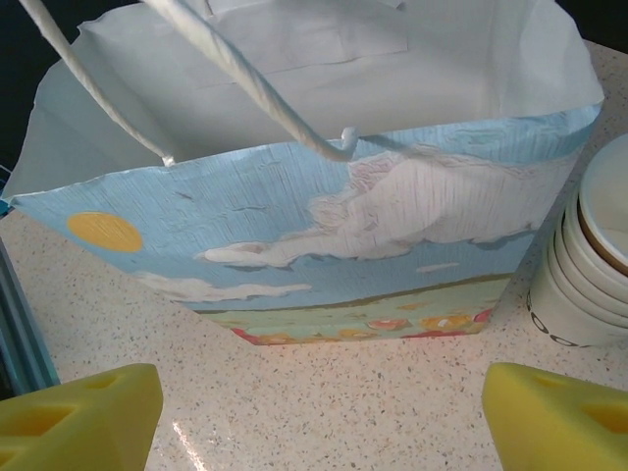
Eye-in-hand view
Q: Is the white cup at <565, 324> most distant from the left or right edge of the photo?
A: left
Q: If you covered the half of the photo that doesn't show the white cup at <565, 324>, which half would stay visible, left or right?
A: right
